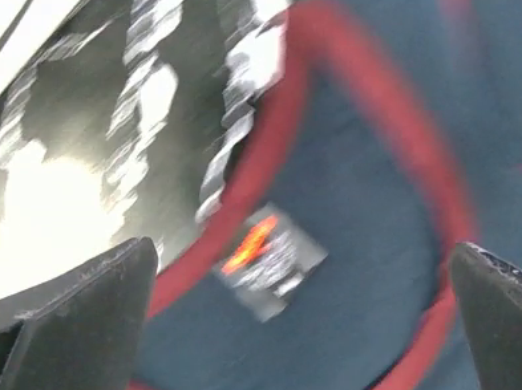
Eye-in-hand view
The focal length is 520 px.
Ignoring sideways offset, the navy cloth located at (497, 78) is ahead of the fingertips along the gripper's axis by 163mm.
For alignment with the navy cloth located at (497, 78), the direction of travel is right.
